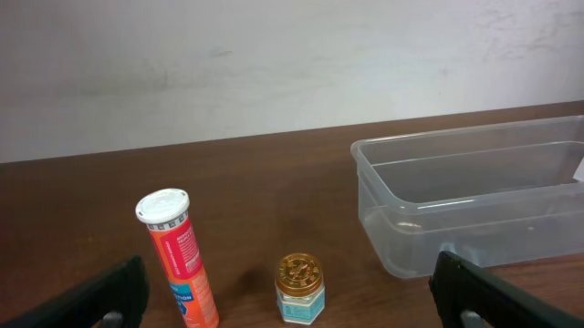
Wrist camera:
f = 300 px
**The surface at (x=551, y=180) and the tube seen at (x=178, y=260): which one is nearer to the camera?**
the tube seen at (x=178, y=260)

